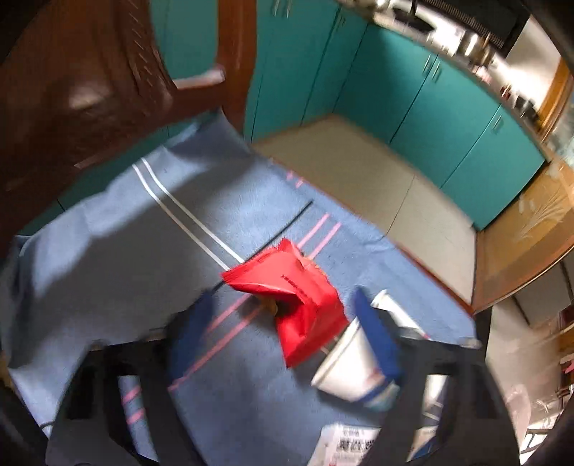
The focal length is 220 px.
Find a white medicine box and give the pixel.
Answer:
(352, 445)

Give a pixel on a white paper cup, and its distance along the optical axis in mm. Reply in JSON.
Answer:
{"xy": [348, 373], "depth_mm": 115}

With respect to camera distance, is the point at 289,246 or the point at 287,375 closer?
the point at 287,375

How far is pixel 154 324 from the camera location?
132mm

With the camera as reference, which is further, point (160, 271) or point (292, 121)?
point (292, 121)

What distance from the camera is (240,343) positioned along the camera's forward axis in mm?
140

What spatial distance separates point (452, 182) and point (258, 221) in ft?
4.417

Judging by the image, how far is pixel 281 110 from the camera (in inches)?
34.74

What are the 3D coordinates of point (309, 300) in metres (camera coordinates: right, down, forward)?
(0.015, 0.041, 0.128)

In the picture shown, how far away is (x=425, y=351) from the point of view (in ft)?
0.218

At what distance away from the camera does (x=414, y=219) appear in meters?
0.951

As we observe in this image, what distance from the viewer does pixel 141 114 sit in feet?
0.455

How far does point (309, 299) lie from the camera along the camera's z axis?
12.9cm

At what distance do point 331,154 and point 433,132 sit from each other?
63.2 cm

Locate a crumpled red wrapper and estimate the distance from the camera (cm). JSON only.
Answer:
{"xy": [291, 294], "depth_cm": 13.2}

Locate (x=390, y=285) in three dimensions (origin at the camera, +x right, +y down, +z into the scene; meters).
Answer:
(0.098, 0.049, 0.183)

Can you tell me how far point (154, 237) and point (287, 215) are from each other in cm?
12.5

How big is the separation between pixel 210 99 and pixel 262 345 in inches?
9.02

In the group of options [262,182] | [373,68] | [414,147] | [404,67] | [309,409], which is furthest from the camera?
[414,147]

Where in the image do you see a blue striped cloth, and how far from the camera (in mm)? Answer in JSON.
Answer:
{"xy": [144, 233], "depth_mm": 171}

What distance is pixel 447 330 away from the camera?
0.533 ft
